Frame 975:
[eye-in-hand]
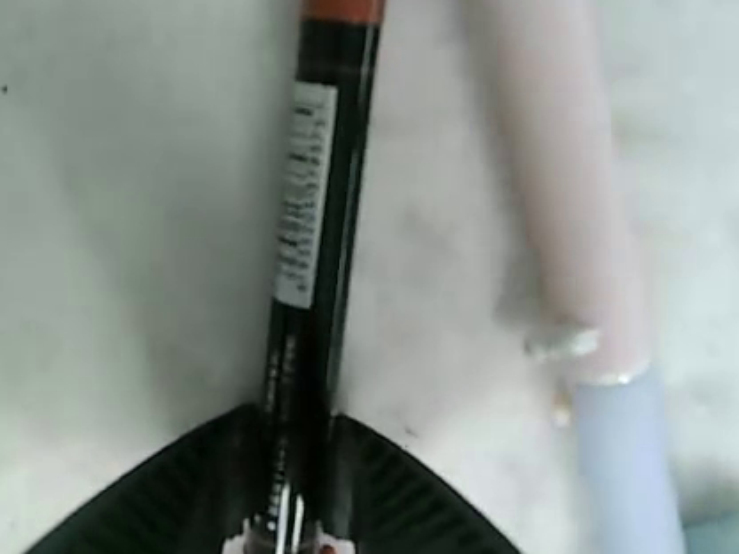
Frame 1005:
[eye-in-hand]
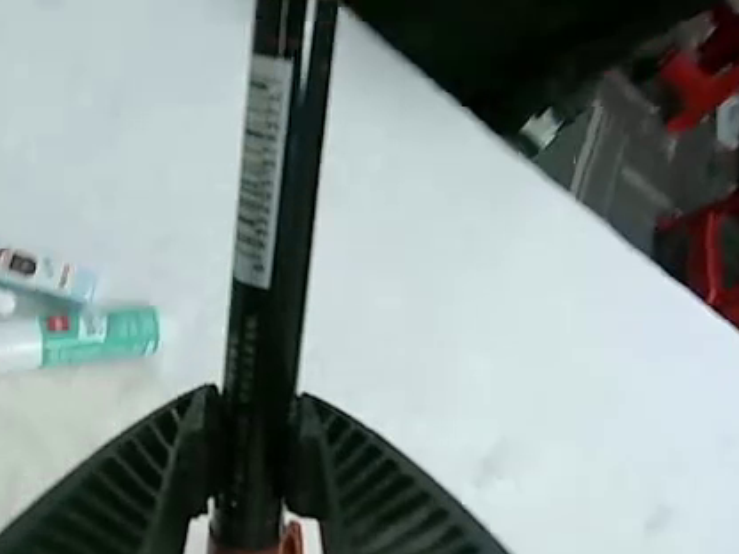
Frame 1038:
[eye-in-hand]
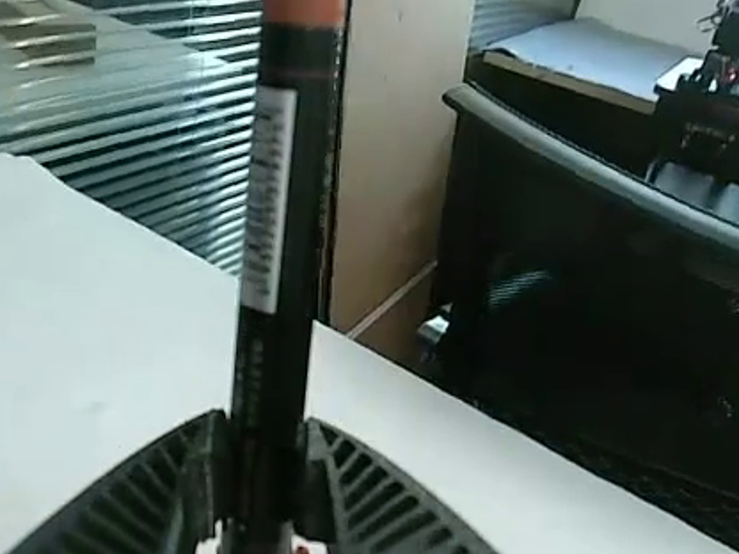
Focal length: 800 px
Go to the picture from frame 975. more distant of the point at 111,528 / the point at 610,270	the point at 610,270
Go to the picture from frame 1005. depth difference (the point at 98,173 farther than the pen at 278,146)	26.0 centimetres
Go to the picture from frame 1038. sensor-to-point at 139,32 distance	95.5 centimetres
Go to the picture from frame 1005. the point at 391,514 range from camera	10.7 centimetres
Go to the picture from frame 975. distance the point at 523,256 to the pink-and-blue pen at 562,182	1.7 centimetres
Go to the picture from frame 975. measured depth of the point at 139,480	10.4 centimetres
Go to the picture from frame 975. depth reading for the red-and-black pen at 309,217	11.5 centimetres
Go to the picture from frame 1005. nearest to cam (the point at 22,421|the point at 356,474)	the point at 356,474
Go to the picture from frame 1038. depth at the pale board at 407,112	136.9 centimetres
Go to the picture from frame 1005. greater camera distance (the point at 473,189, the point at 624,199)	the point at 624,199
